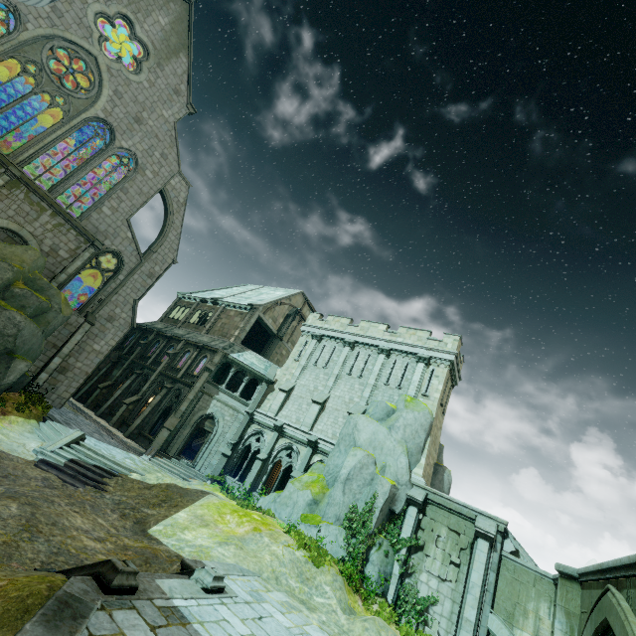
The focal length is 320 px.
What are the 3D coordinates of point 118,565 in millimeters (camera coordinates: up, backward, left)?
(-4904, -6289, 3940)

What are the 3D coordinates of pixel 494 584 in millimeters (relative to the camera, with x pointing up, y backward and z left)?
(-12547, -14953, -8294)

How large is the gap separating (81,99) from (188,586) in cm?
2854

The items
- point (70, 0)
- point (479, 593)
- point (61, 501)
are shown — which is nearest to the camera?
point (61, 501)

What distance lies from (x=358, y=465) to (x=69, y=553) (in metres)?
13.1

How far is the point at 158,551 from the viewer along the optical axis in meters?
10.6

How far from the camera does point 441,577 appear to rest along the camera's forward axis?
15594mm

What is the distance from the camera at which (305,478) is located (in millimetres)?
20047

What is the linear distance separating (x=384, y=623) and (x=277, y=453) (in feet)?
42.7

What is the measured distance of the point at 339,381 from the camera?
2550 centimetres

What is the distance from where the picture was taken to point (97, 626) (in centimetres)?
511

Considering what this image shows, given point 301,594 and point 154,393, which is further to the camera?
point 154,393

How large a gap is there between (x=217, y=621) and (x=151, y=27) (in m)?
35.3

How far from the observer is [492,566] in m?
15.2

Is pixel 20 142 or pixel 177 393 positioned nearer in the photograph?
pixel 177 393

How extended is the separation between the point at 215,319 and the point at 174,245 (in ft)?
26.4

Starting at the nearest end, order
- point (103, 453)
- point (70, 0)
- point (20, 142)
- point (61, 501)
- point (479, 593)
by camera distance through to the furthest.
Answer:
point (61, 501) → point (479, 593) → point (103, 453) → point (70, 0) → point (20, 142)

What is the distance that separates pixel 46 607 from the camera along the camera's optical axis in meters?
4.88

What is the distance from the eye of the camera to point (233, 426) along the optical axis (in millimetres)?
25531

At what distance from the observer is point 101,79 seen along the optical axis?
875 inches

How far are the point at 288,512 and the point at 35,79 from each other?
3047 cm

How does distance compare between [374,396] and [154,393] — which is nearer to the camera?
[374,396]

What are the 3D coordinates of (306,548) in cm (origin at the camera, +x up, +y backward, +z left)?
(-1026, -1419, 51)
